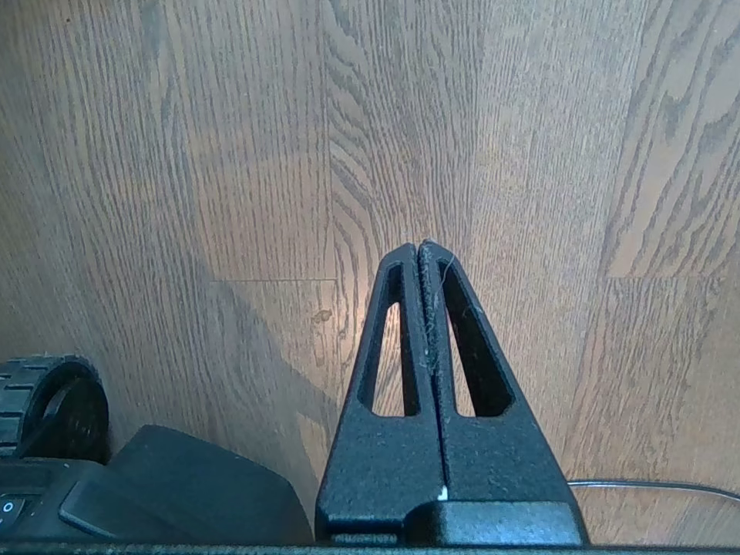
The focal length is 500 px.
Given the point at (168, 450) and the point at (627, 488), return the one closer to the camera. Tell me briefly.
The point at (168, 450) is closest.
